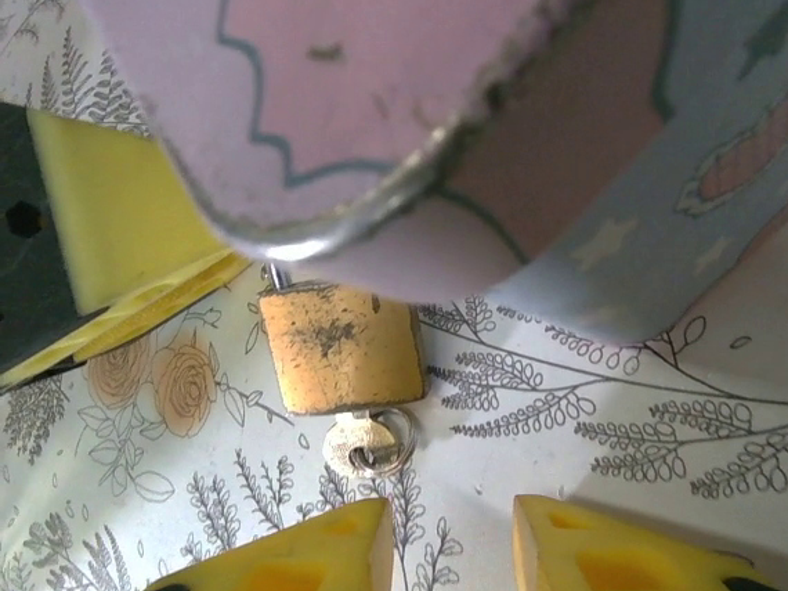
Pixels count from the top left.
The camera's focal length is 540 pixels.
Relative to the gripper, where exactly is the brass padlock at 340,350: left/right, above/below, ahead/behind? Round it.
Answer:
left 1 inch / up 1 inch / forward 1 inch
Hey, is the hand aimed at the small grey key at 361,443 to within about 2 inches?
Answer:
yes
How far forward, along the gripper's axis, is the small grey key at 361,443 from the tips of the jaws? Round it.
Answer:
about 1 inch
